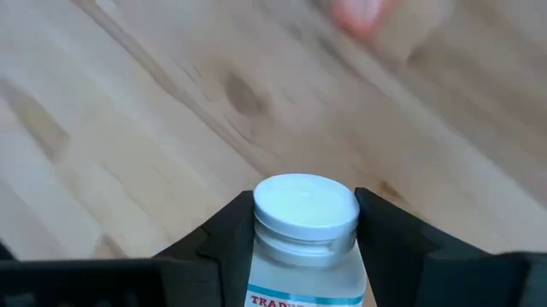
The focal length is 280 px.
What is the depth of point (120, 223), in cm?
21.3
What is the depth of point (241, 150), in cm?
18.0
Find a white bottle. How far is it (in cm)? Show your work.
Position in the image: (308, 274)
Endpoints: (255, 240), (355, 240)
Size in pixels = 355 − 255 = 100 px
Physical size ≈ 3.3 cm
Distance = focal length × physical size ÷ size in pixels = 280 × 3.3 ÷ 100 = 9.2 cm
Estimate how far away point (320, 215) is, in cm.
9.1
